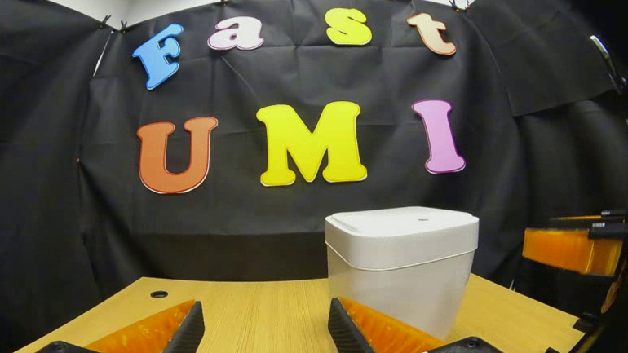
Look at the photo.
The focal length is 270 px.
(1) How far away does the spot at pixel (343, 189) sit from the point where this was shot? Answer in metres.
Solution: 0.776
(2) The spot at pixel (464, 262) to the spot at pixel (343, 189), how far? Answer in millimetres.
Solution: 523
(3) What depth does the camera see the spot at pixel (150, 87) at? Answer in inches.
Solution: 29.6
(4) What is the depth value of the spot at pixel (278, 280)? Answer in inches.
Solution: 28.0
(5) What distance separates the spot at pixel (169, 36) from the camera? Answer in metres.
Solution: 0.782
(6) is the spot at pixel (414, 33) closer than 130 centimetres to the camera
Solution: Yes
